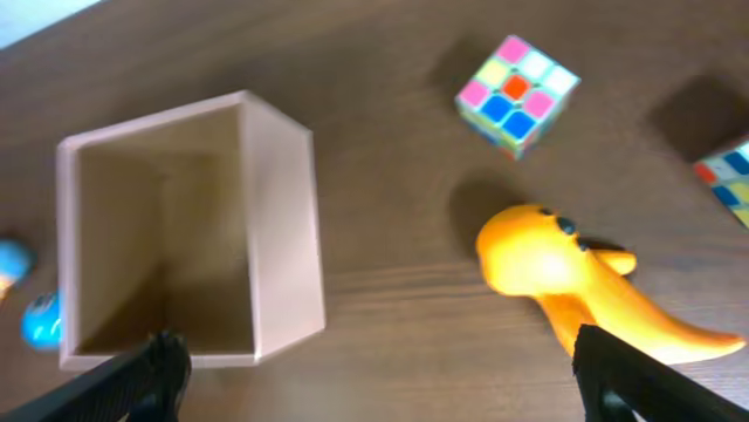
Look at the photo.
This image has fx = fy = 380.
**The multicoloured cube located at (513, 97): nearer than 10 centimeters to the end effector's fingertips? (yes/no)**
No

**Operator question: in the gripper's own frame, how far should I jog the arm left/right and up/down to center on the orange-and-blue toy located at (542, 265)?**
Right by 106 millimeters, then down by 58 millimeters

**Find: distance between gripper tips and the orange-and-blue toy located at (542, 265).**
177 millimeters

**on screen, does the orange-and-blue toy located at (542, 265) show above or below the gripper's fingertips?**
Above

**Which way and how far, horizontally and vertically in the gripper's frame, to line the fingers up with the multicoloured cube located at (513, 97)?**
Right by 95 millimeters, then up by 33 millimeters

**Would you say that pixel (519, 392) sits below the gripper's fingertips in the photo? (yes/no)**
Yes

